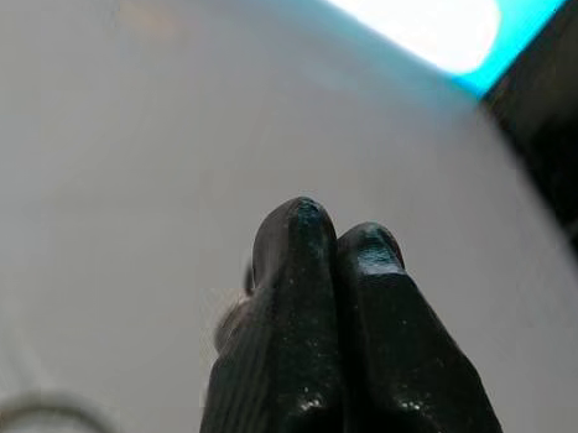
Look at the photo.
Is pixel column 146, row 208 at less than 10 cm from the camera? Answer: No
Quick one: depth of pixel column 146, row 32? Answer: 31.4 cm
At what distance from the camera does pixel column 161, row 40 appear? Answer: 31.9 cm
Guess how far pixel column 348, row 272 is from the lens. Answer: 7.5 cm
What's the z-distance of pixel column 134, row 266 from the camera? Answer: 17.8 cm
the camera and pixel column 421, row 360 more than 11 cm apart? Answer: No
